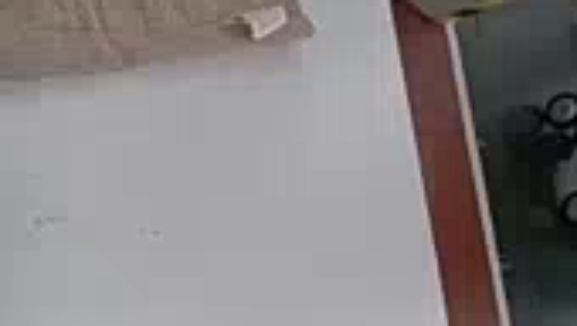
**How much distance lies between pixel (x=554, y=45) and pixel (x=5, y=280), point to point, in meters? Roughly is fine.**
4.90 m

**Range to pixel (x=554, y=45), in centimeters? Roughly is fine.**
475 cm

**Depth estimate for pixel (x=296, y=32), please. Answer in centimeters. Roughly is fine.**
41 cm

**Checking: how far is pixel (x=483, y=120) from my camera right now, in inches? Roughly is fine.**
131 in

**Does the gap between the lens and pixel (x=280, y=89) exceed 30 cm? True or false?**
true

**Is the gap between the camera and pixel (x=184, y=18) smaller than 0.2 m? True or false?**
false

